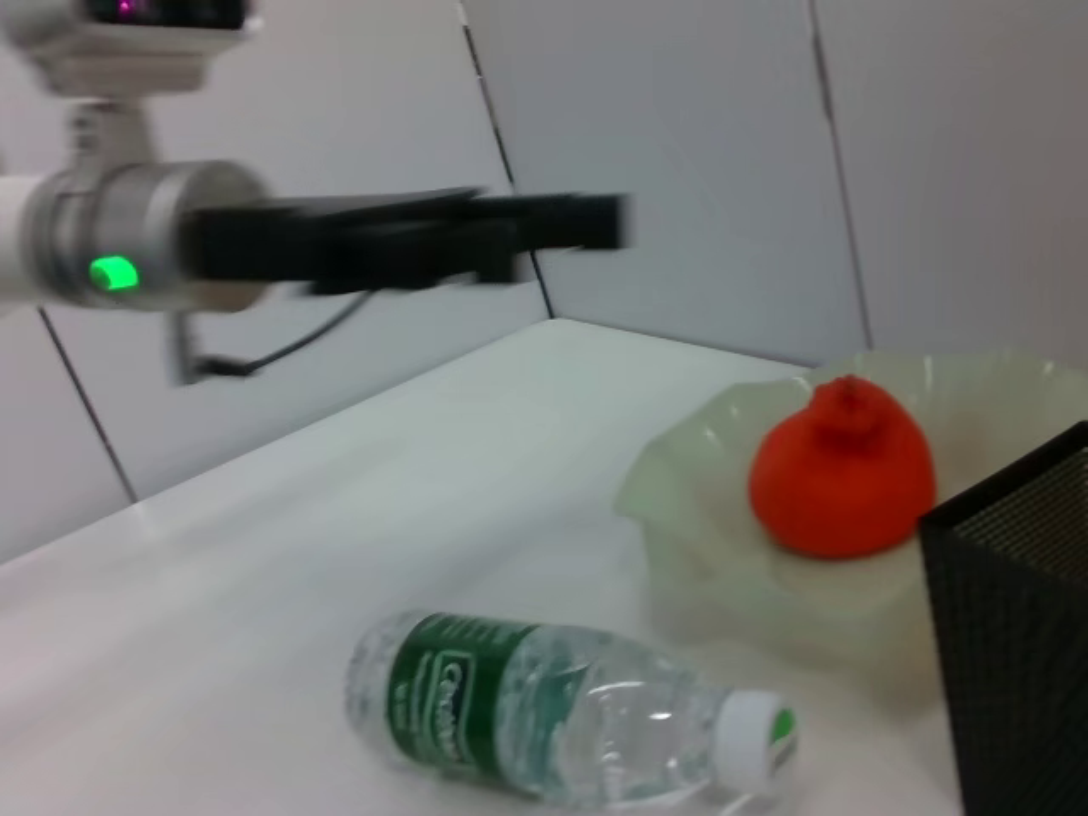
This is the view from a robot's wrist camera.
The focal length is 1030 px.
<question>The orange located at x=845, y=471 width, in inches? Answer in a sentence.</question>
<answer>A gripper closing on the orange located at x=845, y=471 needs an opening of about 3.4 in.</answer>
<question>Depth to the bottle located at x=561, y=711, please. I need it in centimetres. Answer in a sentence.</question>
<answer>From the viewpoint of this photo, the bottle located at x=561, y=711 is 36.0 cm away.</answer>
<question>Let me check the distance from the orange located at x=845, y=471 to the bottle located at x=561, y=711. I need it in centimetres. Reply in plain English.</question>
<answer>Straight-line distance, the orange located at x=845, y=471 to the bottle located at x=561, y=711: 18.4 cm.</answer>
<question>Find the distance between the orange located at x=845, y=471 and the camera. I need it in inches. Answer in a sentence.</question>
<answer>In camera coordinates, the orange located at x=845, y=471 has a depth of 18.3 in.</answer>
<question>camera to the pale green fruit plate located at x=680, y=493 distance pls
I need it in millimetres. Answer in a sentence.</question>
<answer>The estimated depth of the pale green fruit plate located at x=680, y=493 from the camera is 521 mm.</answer>
